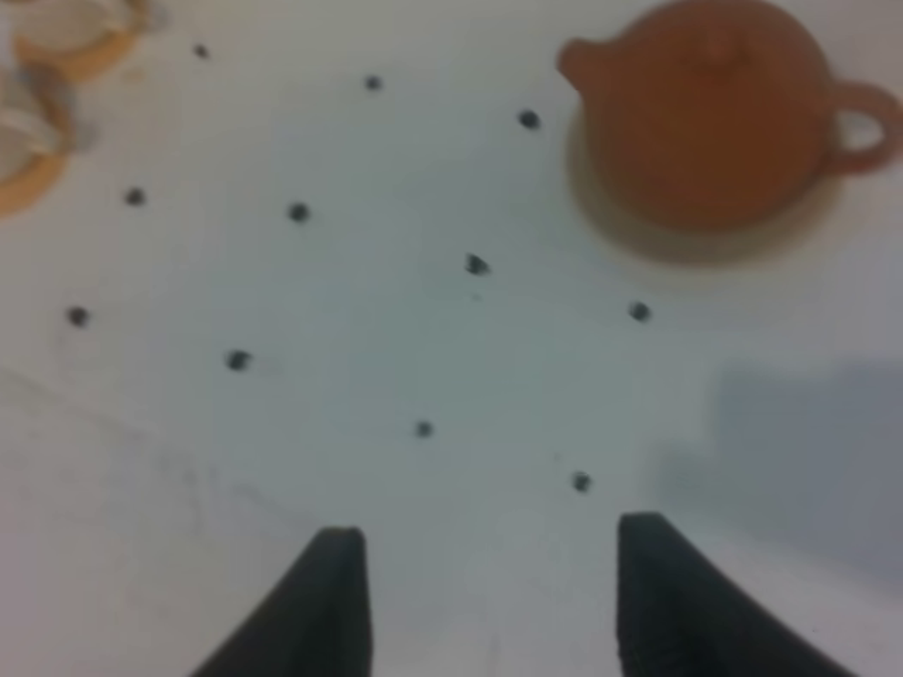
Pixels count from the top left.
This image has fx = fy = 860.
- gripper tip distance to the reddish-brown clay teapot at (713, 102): 22 cm
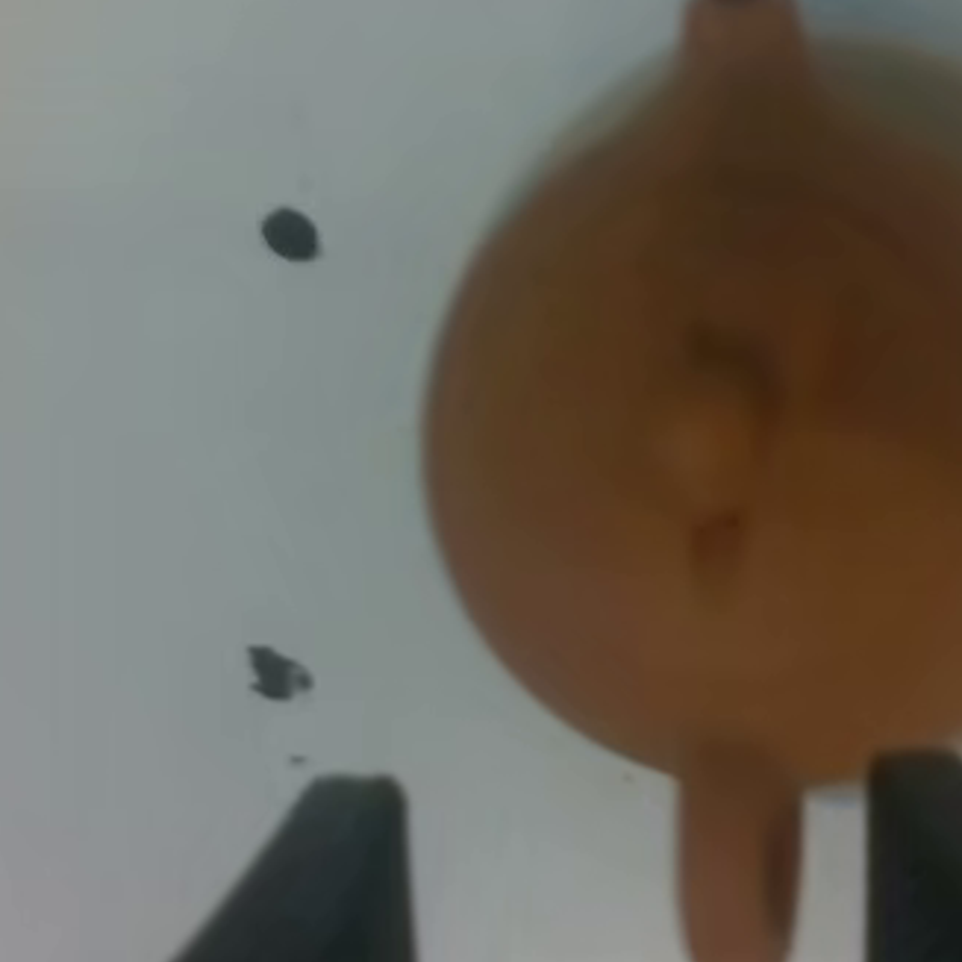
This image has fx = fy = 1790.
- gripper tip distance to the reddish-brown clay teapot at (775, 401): 10 cm
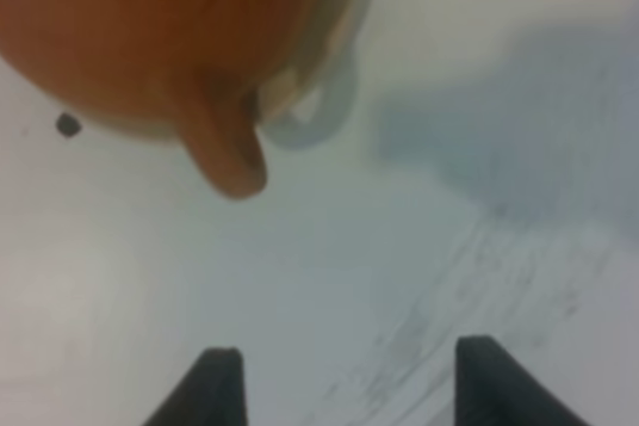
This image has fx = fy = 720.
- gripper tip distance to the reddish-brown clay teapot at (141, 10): 9 cm
